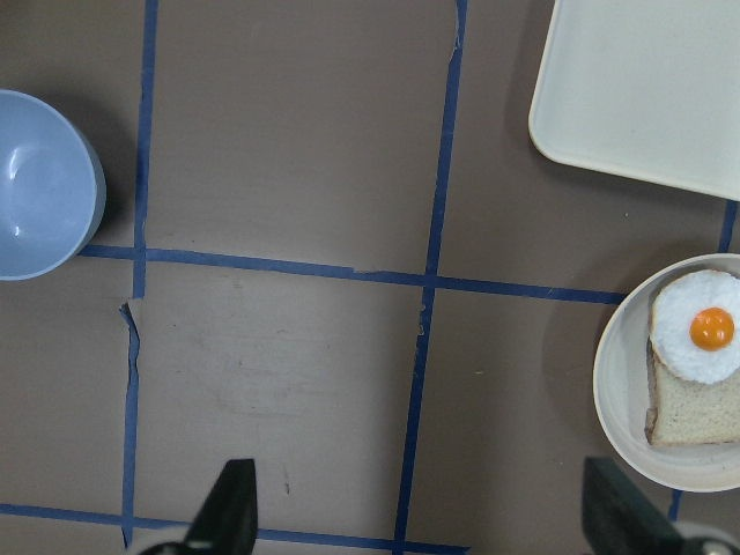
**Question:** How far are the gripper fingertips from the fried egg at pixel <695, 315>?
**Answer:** Distance is 357 mm.

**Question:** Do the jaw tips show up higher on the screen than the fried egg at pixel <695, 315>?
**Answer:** No.

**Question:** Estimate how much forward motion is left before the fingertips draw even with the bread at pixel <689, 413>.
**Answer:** Around 276 mm forward.

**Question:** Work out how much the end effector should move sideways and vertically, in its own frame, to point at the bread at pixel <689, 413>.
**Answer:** Move the gripper 251 mm to the right and 84 mm down.

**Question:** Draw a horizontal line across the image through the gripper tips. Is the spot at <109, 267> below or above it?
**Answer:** The spot at <109, 267> appears above the gripper tips in the image.

